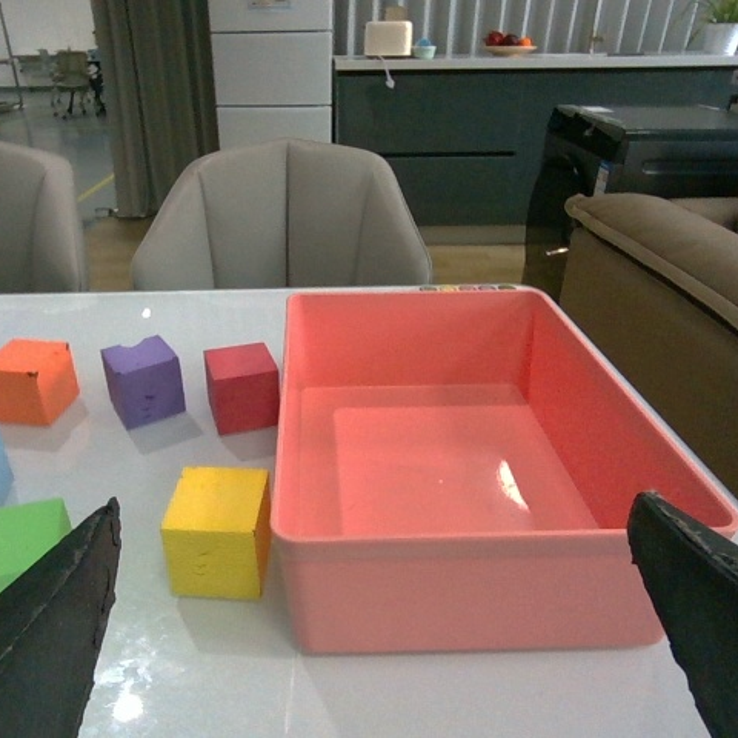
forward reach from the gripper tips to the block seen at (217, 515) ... 8.4 inches
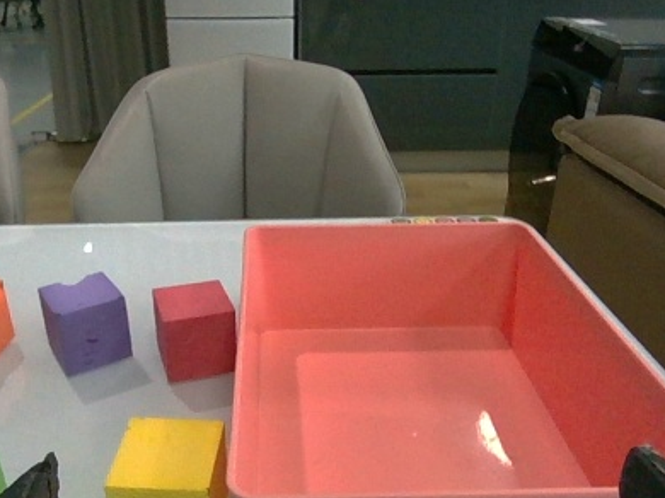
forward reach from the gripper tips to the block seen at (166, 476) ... 8.2 inches
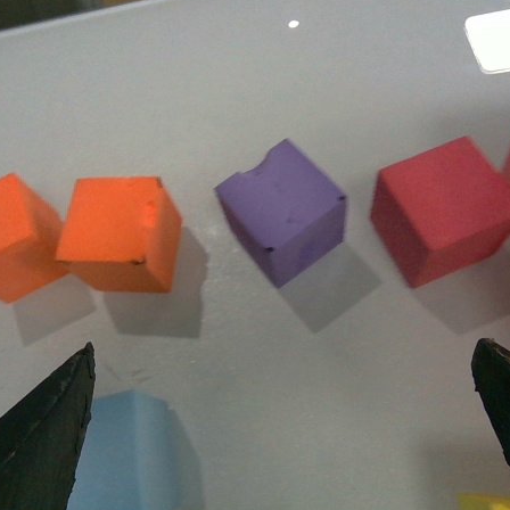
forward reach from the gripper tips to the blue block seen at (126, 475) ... 2.4 inches
